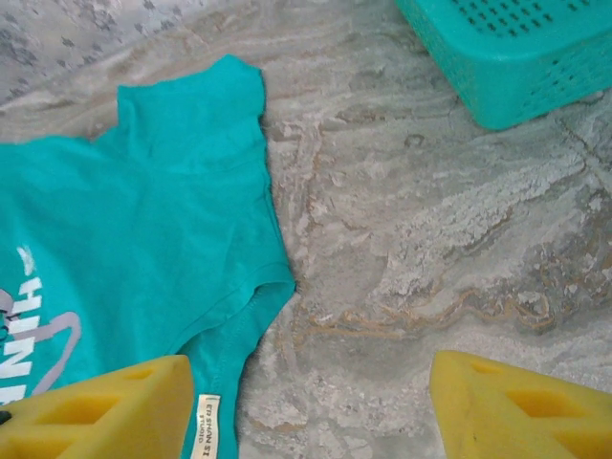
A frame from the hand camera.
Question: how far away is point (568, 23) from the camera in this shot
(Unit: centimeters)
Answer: 15.4 cm.

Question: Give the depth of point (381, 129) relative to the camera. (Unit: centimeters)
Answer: 28.9 cm.

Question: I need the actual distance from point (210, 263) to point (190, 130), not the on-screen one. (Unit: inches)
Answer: 5.5 in.

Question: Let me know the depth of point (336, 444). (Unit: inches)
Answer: 8.2 in.

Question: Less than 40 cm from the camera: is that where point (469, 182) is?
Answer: Yes.

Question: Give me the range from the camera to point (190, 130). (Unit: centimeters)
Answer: 34.6 cm.

